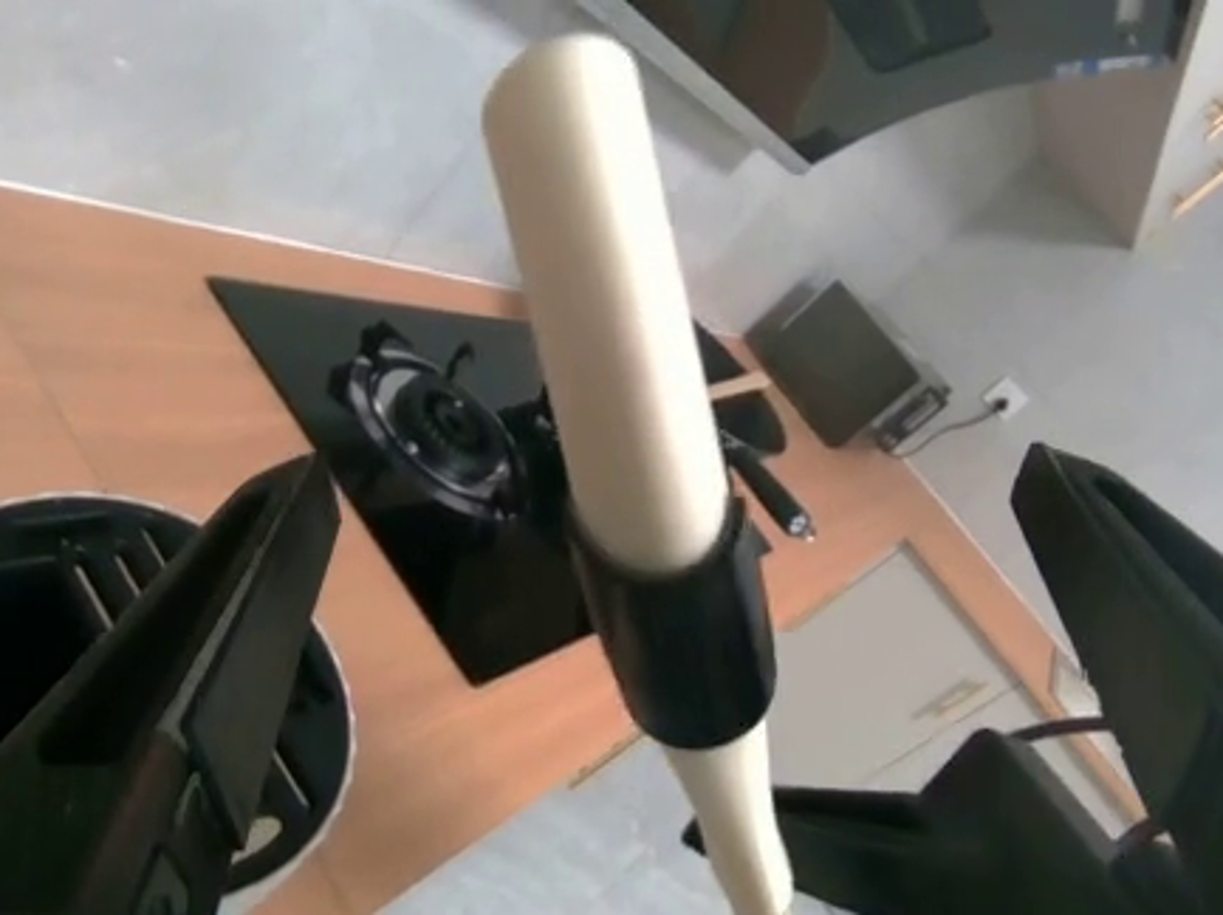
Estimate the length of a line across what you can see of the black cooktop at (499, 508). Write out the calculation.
Physical span ~ 40.4 cm
Endpoints: (362, 299), (582, 634)
Span in pixels = sqrt((582 - 362)**2 + (634 - 299)**2) = 401 px
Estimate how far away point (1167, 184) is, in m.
1.798
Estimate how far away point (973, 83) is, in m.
1.103
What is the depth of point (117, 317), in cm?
64.4
